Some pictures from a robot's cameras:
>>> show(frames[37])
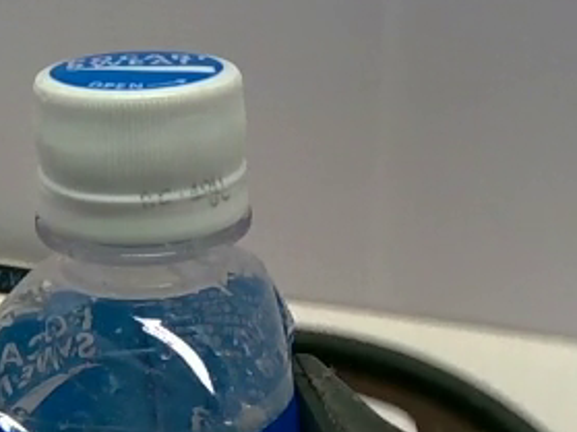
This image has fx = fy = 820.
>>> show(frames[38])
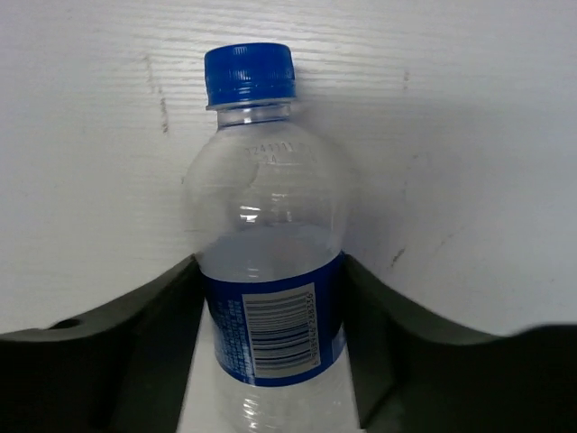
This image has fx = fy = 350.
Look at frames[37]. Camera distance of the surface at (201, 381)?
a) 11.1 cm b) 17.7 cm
a
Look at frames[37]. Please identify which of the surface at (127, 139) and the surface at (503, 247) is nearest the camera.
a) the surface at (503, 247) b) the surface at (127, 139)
b
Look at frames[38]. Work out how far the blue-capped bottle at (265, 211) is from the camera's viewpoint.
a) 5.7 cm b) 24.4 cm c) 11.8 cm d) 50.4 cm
c
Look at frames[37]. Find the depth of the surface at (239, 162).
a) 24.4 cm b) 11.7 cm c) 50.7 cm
b
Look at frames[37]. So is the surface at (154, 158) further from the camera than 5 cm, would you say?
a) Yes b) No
a
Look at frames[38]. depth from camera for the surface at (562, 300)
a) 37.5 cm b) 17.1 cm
b
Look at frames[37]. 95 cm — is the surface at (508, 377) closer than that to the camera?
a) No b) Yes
b
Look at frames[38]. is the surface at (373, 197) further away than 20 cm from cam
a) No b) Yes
a
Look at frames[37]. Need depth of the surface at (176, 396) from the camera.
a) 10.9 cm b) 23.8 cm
a
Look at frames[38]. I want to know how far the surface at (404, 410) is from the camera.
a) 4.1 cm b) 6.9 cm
b
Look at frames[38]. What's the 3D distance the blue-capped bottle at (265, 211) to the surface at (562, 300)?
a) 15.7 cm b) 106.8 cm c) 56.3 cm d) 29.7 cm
a
